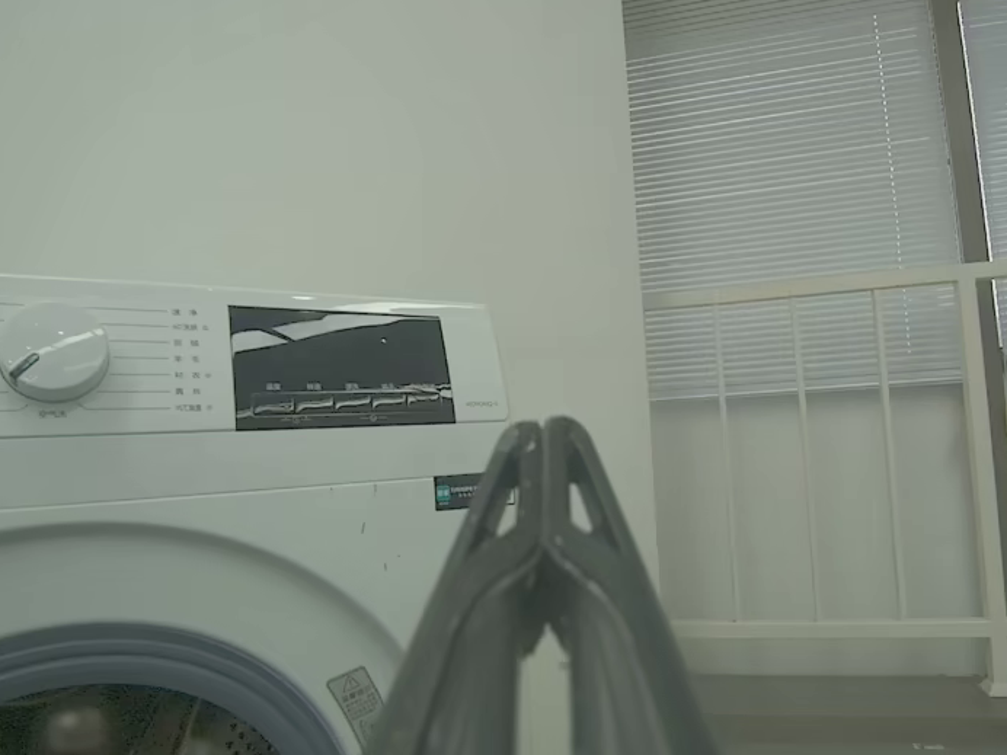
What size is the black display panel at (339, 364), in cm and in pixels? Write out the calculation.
Real span ~ 14.5 cm
Edges: (232, 368), (446, 362)
Apparent span = sqrt((446 - 232)**2 + (368 - 362)**2) = 214 px
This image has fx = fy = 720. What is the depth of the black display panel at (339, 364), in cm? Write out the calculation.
Depth = focal length * real span / apparent span = 720 * 14.5 / 214 = 48.8 cm
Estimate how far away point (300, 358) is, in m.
0.48
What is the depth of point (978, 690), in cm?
149.2
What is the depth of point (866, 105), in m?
1.46
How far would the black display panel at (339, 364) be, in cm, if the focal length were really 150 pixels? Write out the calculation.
Depth = focal length * real span / apparent span = 150 * 14.5 / 214 = 10.2 cm
